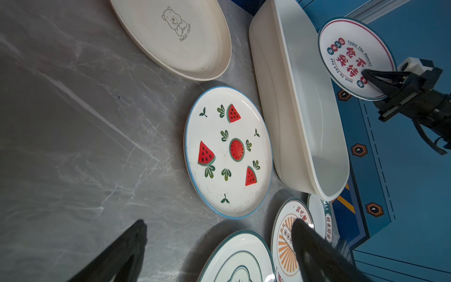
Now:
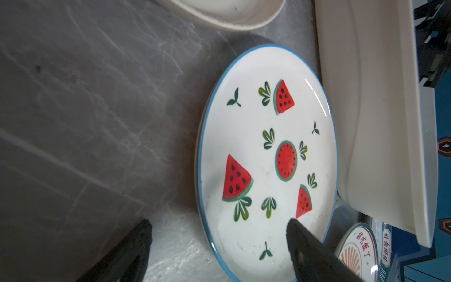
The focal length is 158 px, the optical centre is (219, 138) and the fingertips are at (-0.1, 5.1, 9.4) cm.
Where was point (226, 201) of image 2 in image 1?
[200, 164]
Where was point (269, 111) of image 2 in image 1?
[224, 121]
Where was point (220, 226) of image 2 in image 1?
[197, 176]
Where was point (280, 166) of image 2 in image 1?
[233, 152]
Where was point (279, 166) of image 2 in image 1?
[232, 152]
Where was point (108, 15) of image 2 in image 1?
[144, 75]
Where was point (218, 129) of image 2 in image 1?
[194, 127]
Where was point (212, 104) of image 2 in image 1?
[191, 114]
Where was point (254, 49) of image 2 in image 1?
[214, 88]
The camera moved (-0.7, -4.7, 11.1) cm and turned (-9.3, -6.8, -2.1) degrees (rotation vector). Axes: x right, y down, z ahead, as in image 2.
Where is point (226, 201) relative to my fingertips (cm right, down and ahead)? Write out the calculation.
In image 1: (200, 164)
Lens distortion: small
Corrected for the turn = (200, 164) rotated by (9.3, 6.8, 2.1) degrees = (219, 138)
Disparity in y = 138 - 201 = -63 px
Pixels from centre = 138 - 138 = 0 px
Depth = (focal length × move down - pixels from centre × move ahead) / disparity = (158 × (-4.7) - 0 × 11.1) / (-63) = (-742.6 - 0) / (-63) = -742.6 / (-63) = 11.8 cm
Right of the camera ≈ 0.5 cm
Down from the camera ≈ 4.4 cm
Offset = (right, down, depth) - fingertips = (0.5, 4.4, 11.8) - (-0.1, 5.1, 9.4) = (0.6, -0.7, 2.4) cm
Between the fingers? no
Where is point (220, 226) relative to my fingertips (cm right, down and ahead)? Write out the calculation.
In image 1: (197, 176)
Lens distortion: small
Corrected for the turn = (197, 176) rotated by (9.3, 6.8, 2.1) degrees = (215, 149)
Disparity in y = 149 - 226 = -77 px
Pixels from centre = 149 - 138 = 11 px
Depth = (focal length × move down - pixels from centre × move ahead) / disparity = (158 × (-4.7) - 11 × 11.1) / (-77) = (-742.6 - 122.1) / (-77) = -864.7 / (-77) = 11.2 cm
Right of the camera ≈ 0.1 cm
Down from the camera ≈ 5.8 cm
Offset = (right, down, depth) - fingertips = (0.1, 5.8, 11.2) - (-0.1, 5.1, 9.4) = (0.2, 0.7, 1.8) cm
Between the fingers? maybe
